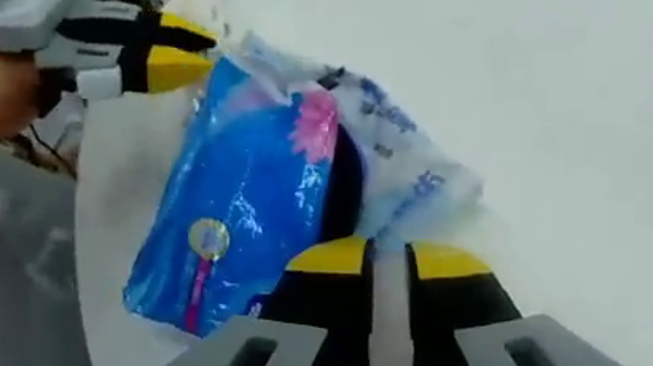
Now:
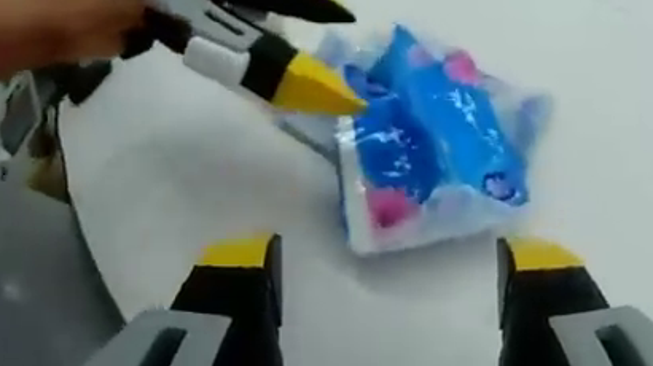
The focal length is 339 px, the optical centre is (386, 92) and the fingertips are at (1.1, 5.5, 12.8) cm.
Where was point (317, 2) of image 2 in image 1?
[168, 31]
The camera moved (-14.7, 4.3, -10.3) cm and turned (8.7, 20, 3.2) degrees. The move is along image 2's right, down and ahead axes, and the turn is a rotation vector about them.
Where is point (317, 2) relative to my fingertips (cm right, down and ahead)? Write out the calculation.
Match in image 1: (168, 31)
Lens distortion: too large to triangulate
Estimated depth ~ 22.0 cm
Right of the camera ~ -4.6 cm
Down from the camera ~ -6.1 cm
From the fingertips = (right, down, depth) - fingertips = (-4.6, -6.1, 22.0) - (1.1, 5.5, 12.8) = (-5.7, -11.6, 9.2) cm
Is that point where the fingertips would close? no
